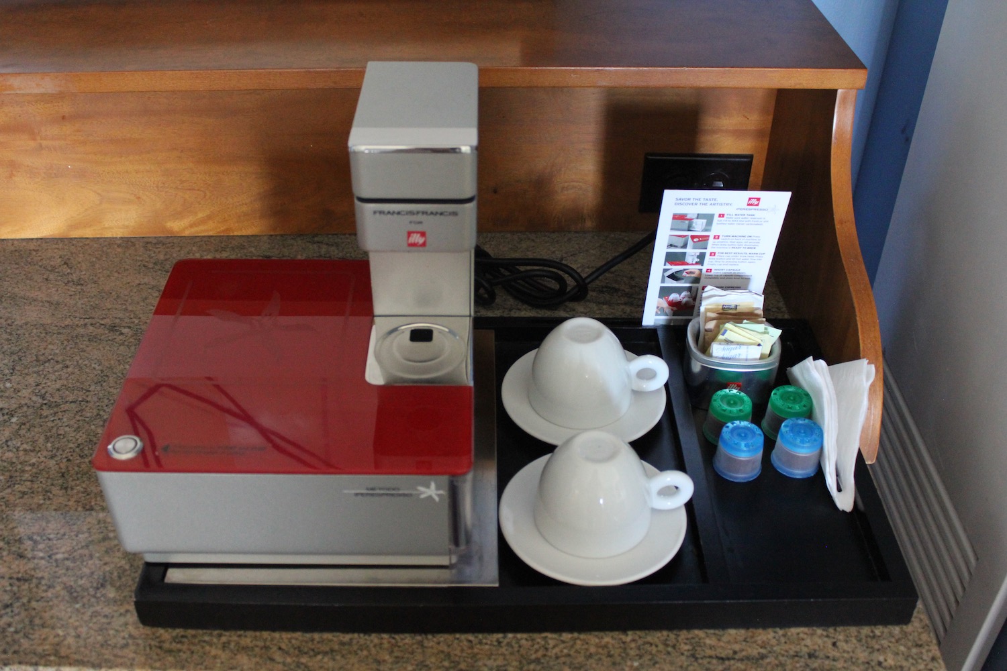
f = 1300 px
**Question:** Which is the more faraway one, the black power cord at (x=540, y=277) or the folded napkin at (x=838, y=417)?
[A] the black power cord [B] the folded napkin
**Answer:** [A] the black power cord

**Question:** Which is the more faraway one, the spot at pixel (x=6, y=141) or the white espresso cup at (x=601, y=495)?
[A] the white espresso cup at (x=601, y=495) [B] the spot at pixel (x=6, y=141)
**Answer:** [B] the spot at pixel (x=6, y=141)

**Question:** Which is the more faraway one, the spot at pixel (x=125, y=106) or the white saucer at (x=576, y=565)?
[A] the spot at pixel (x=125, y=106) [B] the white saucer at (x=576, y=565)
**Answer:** [A] the spot at pixel (x=125, y=106)

